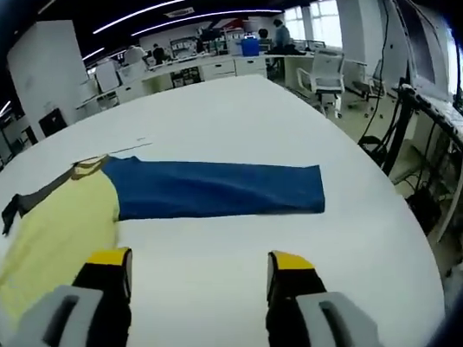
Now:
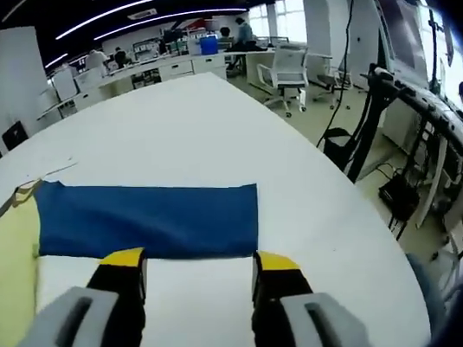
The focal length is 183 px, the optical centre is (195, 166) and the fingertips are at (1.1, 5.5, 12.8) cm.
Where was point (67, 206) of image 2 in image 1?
[146, 177]
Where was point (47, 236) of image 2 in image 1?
[128, 202]
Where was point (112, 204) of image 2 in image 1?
[197, 176]
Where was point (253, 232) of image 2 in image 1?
[321, 201]
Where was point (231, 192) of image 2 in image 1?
[298, 170]
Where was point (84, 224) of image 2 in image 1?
[171, 191]
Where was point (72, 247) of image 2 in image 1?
[160, 211]
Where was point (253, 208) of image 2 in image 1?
[318, 184]
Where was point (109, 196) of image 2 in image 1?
[192, 169]
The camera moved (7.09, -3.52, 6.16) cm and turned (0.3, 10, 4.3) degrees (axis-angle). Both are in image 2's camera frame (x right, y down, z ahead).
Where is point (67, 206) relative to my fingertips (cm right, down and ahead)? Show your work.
Same point in image 1: (146, 177)
Lens distortion: too large to triangulate
Depth ~ 24.5 cm
Right of the camera ~ -21.5 cm
Down from the camera ~ 6.6 cm
From the fingertips = (right, down, depth) - fingertips = (-21.5, 6.6, 24.5) - (1.1, 5.5, 12.8) = (-22.6, 1.1, 11.7) cm
Between the fingers? no
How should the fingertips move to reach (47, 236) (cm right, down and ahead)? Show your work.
Same point in image 1: (128, 202)
Lens distortion: too large to triangulate
Depth ~ 19.7 cm
Right of the camera ~ -22.9 cm
Down from the camera ~ 10.8 cm
From the fingertips = (right, down, depth) - fingertips = (-22.9, 10.8, 19.7) - (1.1, 5.5, 12.8) = (-24.0, 5.3, 6.9) cm
Between the fingers? no
